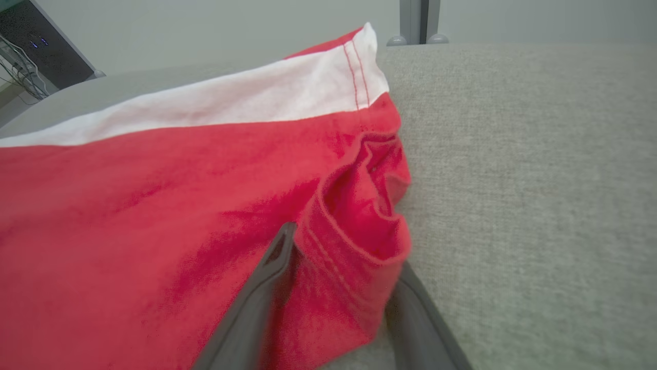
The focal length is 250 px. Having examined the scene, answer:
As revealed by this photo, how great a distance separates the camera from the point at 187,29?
59.6 cm

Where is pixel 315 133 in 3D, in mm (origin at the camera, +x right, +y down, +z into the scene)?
(-6, -35, 122)

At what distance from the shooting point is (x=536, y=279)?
75mm

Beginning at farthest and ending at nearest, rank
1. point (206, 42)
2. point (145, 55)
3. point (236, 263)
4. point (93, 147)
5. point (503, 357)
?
point (145, 55)
point (206, 42)
point (93, 147)
point (236, 263)
point (503, 357)

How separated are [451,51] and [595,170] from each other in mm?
131

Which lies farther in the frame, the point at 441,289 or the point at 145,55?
the point at 145,55

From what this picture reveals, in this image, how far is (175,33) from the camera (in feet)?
2.014

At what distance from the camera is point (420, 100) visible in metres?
0.140

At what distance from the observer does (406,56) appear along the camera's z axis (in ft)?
0.604

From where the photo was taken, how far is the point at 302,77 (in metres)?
0.133

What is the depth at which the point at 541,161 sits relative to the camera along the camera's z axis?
0.326ft

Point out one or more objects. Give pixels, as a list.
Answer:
- hem [359, 216]

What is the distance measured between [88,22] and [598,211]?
42.54 inches

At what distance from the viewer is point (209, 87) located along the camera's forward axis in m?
0.133

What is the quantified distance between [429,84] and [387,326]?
13.9 cm

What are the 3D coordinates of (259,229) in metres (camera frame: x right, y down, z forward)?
(-0.026, 0.009, 0.097)

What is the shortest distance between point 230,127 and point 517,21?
0.511 m

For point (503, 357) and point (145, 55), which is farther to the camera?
point (145, 55)
